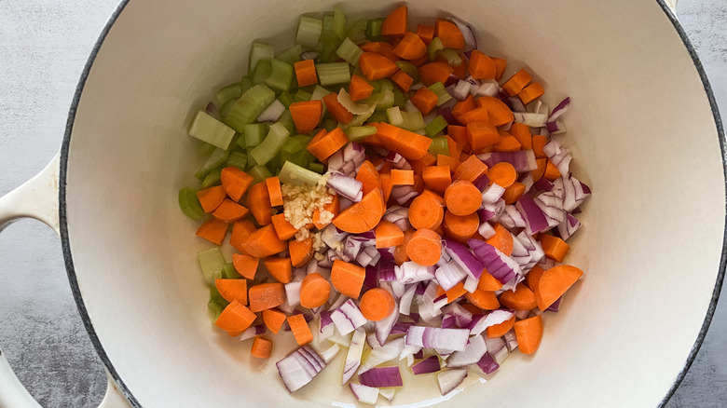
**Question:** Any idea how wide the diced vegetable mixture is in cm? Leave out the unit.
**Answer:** 20.8

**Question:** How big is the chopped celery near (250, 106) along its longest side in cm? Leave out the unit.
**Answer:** 2.8

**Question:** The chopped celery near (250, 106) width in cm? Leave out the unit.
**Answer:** 1.3

